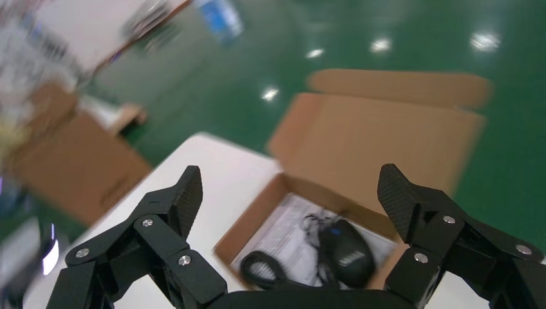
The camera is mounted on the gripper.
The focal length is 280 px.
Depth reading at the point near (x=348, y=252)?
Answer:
368mm
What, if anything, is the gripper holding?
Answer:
Nothing; its fingers are open.
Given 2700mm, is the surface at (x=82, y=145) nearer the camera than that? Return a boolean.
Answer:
True
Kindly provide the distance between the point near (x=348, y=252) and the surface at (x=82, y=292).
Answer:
341mm
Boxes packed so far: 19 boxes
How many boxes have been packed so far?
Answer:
19 boxes
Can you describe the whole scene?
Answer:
Two black gripper fingers reach in from the bottom of the view over a white surface, where an open brown cardboard box holds black items with a cable on top of printed paper. Behind it is a shiny green floor reflecting lights. More cardboard and blurry clutter can be seen on the left.
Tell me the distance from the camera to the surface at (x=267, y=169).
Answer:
588mm
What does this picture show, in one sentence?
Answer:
A black robotic gripper is above an open cardboard box with black corded items inside, on a white surface.
